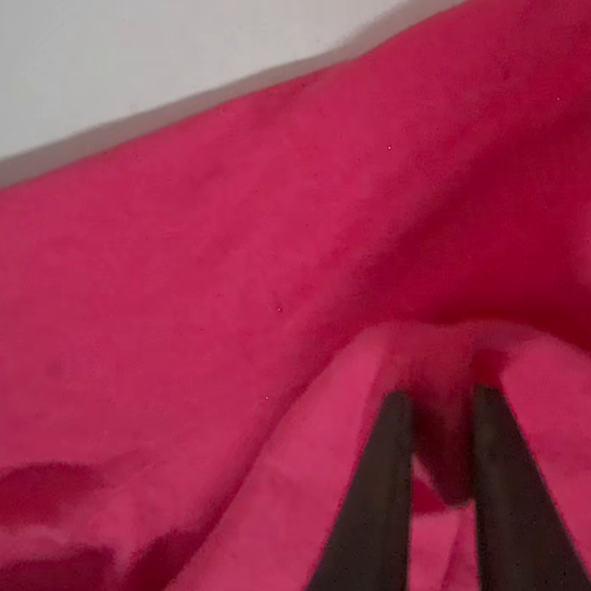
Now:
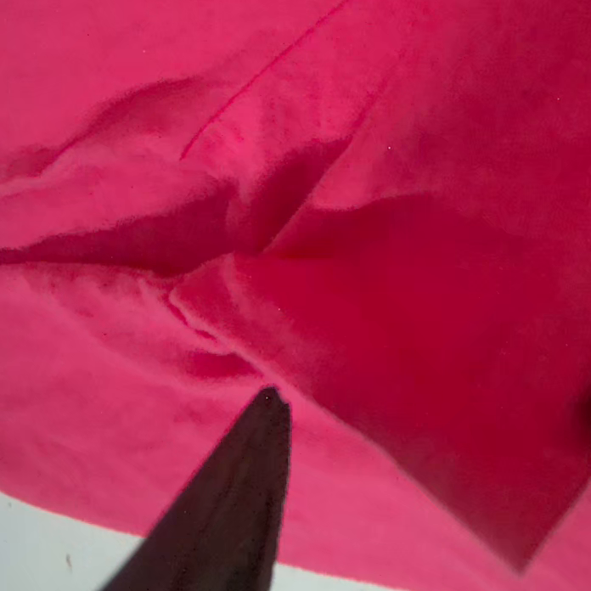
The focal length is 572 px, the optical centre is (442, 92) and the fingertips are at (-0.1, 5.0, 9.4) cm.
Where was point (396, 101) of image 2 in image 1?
[243, 513]
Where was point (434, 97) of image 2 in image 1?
[275, 513]
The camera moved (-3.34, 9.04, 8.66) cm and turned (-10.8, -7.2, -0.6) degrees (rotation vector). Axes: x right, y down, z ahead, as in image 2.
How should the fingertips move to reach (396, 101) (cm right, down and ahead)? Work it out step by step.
Match in image 1: (243, 513)
Lens distortion: small, but non-square pixels can throw off triangulation
Depth ≈ 11.7 cm
Right of the camera = (x − centre x) × depth ÷ focal length = (396 − 442) × 11.7 ÷ 572 = -0.9 cm
Down from the camera = (y − centre y) × depth ÷ focal length = (101 − 92) × 11.7 ÷ 572 = 0.2 cm
Offset = (right, down, depth) − fingertips = (-0.9, 0.2, 11.7) − (-0.1, 5.0, 9.4) = (-0.8, -4.8, 2.3) cm
Would the fingertips close on that exact spot? no
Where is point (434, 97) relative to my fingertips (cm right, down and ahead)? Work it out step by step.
Match in image 1: (275, 513)
Lens distortion: small, but non-square pixels can throw off triangulation
Depth ≈ 11.2 cm
Right of the camera = (x − centre x) × depth ÷ focal length = (434 − 442) × 11.2 ÷ 572 = -0.2 cm
Down from the camera = (y − centre y) × depth ÷ focal length = (97 − 92) × 11.2 ÷ 572 = 0.1 cm
Offset = (right, down, depth) − fingertips = (-0.2, 0.1, 11.2) − (-0.1, 5.0, 9.4) = (-0.1, -4.9, 1.8) cm
Would the fingertips close on that exact spot? no
